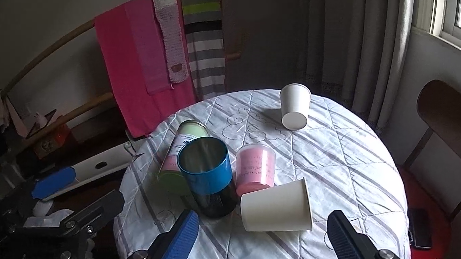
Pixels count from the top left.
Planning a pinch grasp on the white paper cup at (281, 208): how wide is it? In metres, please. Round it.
approx. 0.06 m
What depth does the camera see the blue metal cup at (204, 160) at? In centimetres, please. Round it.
approx. 26 cm
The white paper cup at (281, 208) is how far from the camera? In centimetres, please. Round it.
approx. 25 cm
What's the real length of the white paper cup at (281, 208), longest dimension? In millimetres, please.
approx. 88 mm
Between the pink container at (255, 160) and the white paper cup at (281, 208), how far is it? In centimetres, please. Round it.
approx. 10 cm
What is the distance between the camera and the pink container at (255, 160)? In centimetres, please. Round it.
approx. 32 cm
